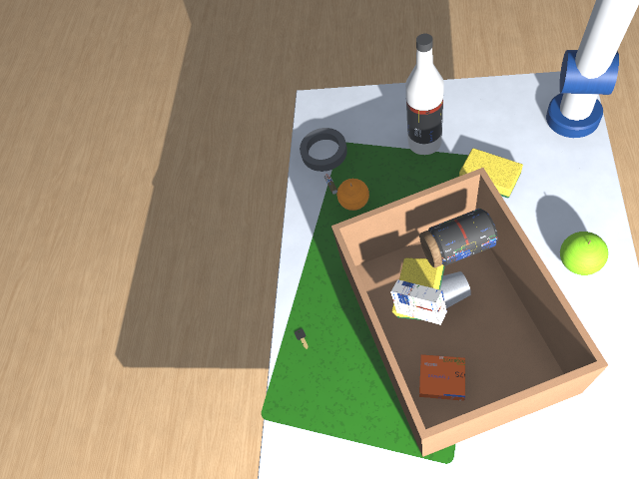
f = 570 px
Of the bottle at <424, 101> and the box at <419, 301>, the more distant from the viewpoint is the bottle.
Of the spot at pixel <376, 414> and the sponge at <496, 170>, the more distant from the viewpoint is the sponge at <496, 170>.
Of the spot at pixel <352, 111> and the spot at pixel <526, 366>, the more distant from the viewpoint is the spot at pixel <352, 111>.
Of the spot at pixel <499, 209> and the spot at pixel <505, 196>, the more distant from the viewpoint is the spot at pixel <505, 196>.
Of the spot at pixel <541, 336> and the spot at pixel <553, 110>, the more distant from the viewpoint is the spot at pixel <553, 110>.
